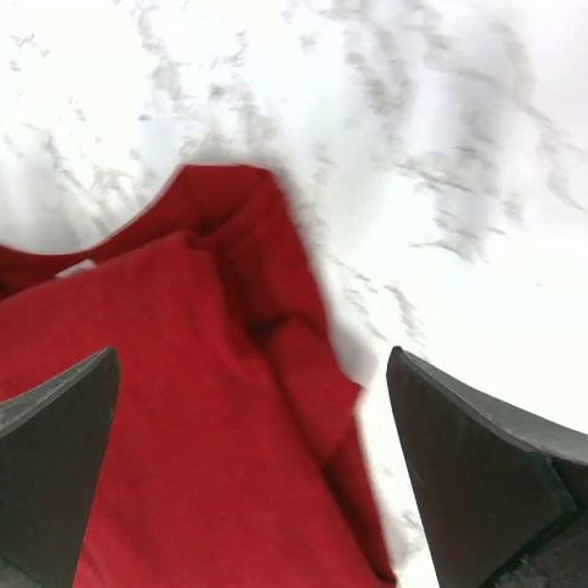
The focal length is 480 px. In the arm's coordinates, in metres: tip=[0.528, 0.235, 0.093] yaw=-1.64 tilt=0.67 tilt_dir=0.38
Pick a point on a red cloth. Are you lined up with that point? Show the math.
Red cloth: pixel (233, 483)
Where the gripper would land if lowered straight down: (299, 307)
Error right in the picture ≈ -0.024 m
Error up in the picture ≈ -0.079 m
Picture right, in the arm's axes = (cos(yaw), sin(yaw)) = (cos(-1.64), sin(-1.64)) = (-0.069, -0.998)
Picture up, in the arm's axes = (-sin(yaw), cos(yaw)) = (0.998, -0.069)
Move = error right × picture right + error up × picture up = -0.024 × (-0.069, -0.998) + (-0.079) × (0.998, -0.069) = (-0.077, 0.029) m
Goal = tip + move = (0.528, 0.235) + (-0.077, 0.029) = (0.451, 0.264) m
Length of the move = √((-0.077)² + 0.029²) = 0.082 m
Lined up (within 0.02 m)? 0.082 ≥ 0.02, so no
